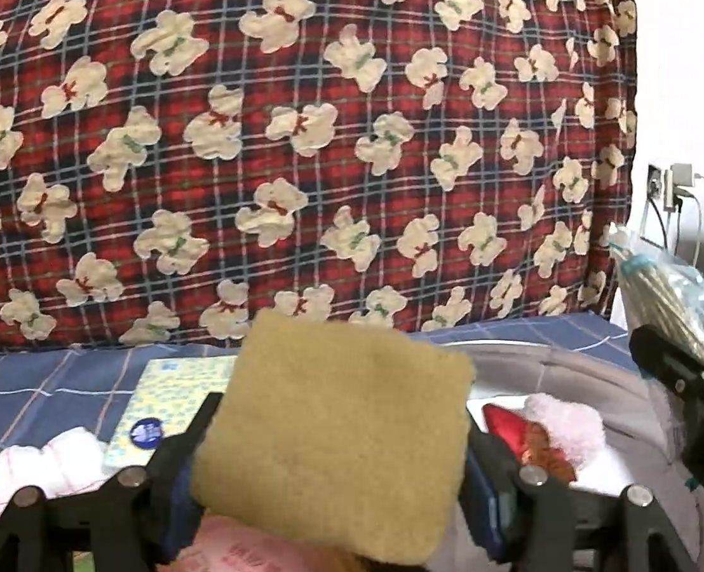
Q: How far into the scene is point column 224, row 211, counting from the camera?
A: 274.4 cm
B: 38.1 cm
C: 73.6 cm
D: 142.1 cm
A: B: 38.1 cm
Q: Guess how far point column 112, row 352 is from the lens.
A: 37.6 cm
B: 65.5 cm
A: A: 37.6 cm
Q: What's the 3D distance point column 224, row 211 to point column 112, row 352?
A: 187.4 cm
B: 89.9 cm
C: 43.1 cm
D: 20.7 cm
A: D: 20.7 cm
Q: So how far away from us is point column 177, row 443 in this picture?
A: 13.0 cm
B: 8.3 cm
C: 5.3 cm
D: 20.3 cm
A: B: 8.3 cm
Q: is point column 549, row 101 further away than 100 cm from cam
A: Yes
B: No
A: B: No
